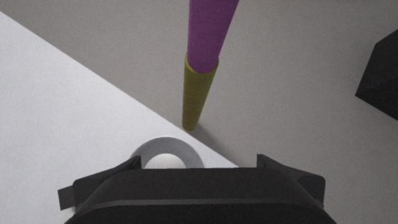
<question>For the cube at pixel (66, 198), what's the left/right correction for the gripper? I need it in cm. Roughly is fine.</question>
<answer>25 to the left</answer>
<question>Compute the distance along the gripper's forward axis from the finger tips to the cube at pixel (66, 198). I need it in cm. Roughly is fine. Digits only.</question>
<answer>19</answer>
<question>Should the gripper go up or down in the onboard camera view so it's aimed squarely at the cube at pixel (66, 198)?</question>
<answer>down</answer>
